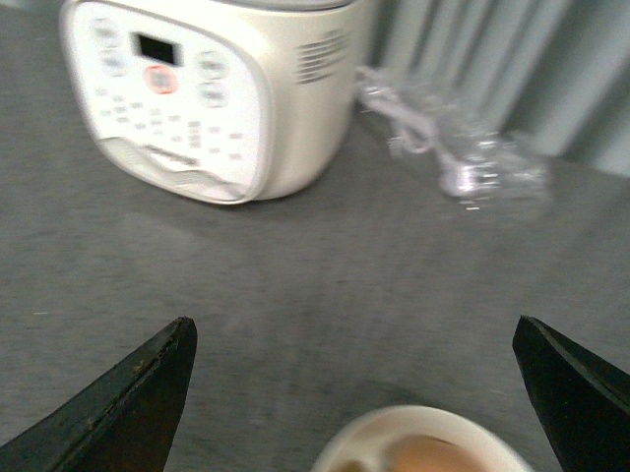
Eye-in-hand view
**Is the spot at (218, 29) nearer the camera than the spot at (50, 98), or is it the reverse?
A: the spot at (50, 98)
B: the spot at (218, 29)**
B

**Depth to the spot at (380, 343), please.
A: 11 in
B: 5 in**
A

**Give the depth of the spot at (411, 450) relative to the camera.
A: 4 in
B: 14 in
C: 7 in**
C

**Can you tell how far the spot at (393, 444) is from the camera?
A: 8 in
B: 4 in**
A

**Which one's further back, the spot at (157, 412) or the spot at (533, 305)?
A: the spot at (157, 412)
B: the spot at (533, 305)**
B

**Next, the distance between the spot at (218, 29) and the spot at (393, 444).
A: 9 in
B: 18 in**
A

